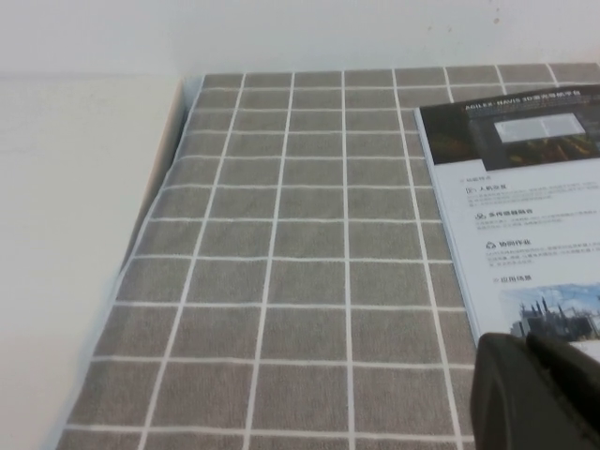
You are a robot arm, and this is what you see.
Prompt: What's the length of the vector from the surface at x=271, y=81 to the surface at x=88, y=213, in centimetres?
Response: 23.7 cm.

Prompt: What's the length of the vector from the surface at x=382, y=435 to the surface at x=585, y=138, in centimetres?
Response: 29.3 cm.

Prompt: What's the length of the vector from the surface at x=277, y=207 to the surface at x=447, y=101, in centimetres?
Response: 21.0 cm.

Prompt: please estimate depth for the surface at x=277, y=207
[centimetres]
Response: 40.0 cm.

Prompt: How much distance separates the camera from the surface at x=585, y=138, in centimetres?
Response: 42.8 cm.

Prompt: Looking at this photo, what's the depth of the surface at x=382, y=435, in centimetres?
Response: 26.2 cm.

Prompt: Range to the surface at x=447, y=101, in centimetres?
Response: 50.9 cm.

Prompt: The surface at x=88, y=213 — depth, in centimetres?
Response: 40.9 cm.

